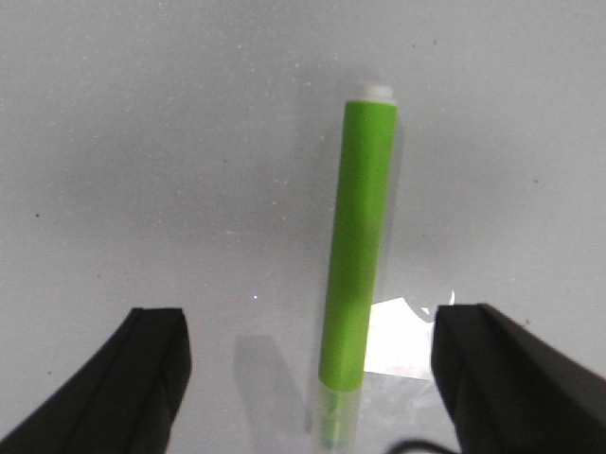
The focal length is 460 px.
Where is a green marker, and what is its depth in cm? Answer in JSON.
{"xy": [369, 123], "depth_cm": 13.5}
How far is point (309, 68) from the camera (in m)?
0.149
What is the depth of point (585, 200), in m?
0.150
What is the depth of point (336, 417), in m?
0.168
